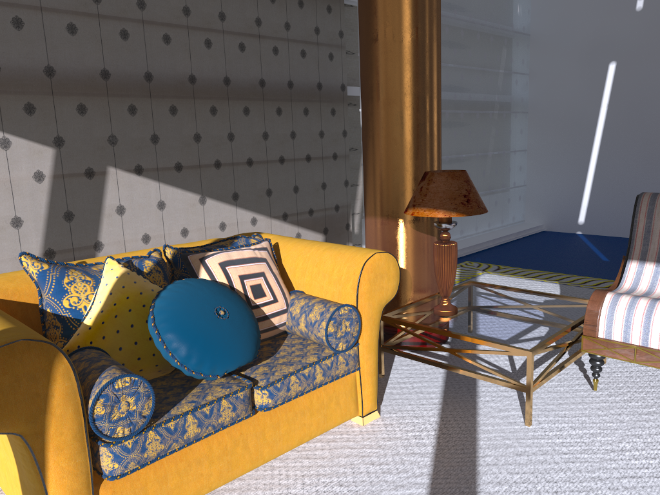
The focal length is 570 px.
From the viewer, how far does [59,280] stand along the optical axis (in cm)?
220

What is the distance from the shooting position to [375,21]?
331 cm

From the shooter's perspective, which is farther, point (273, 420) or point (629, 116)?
point (629, 116)

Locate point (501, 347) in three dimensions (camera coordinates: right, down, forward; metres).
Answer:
(0.74, 0.44, 2.67)

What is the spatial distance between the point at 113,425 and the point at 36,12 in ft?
9.25

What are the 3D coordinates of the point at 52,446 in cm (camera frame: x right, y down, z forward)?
(-86, 57, 169)

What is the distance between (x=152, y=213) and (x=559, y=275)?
367cm

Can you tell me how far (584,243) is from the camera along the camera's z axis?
6.94 metres

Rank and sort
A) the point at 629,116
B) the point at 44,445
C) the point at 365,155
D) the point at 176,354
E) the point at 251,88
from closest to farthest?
the point at 44,445 → the point at 176,354 → the point at 365,155 → the point at 251,88 → the point at 629,116

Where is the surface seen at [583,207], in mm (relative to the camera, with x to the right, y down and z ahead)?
(3166, -608, 7501)

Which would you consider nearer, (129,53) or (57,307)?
(57,307)

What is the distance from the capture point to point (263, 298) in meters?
2.56

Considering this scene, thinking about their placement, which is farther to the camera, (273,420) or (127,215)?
(127,215)

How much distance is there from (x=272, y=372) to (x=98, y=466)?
29.0 inches

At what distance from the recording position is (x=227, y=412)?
2.13 m

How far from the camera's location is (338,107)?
5.38 metres

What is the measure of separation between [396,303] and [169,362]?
166cm

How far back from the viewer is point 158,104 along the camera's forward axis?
4.07 m

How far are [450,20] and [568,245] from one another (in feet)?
9.66

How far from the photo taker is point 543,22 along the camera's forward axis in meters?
7.47

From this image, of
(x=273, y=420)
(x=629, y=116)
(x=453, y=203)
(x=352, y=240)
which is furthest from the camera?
(x=629, y=116)

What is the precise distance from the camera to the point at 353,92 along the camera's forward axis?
559 cm

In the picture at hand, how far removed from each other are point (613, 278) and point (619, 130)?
2673mm
